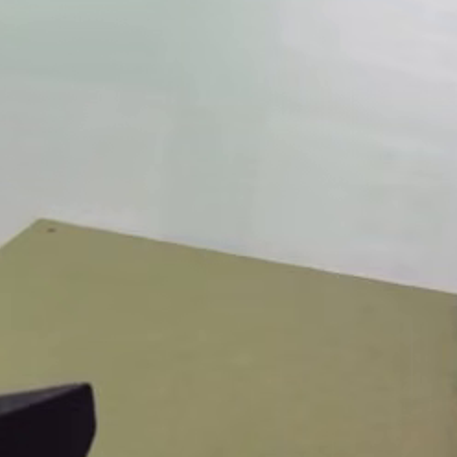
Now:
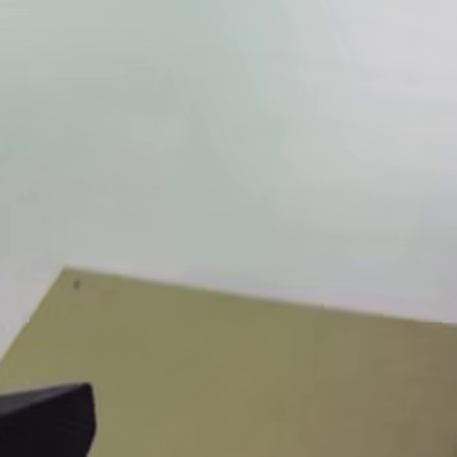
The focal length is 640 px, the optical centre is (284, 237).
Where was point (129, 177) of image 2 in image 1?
[117, 122]
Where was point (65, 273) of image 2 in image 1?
[39, 223]
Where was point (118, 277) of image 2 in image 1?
[93, 230]
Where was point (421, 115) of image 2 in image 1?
[408, 69]
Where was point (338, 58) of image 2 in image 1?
[331, 9]
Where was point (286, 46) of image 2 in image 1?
out of view
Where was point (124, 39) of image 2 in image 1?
out of view
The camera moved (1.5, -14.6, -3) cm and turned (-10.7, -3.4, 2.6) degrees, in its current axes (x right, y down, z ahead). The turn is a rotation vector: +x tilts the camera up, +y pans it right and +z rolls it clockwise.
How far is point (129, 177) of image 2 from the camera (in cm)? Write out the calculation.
Match in image 1: (117, 122)
Lens distortion: too large to triangulate
Estimated depth ≈ 56.7 cm
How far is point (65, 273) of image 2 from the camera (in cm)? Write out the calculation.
Match in image 1: (39, 223)
Lens distortion: too large to triangulate
Estimated depth ≈ 60.1 cm
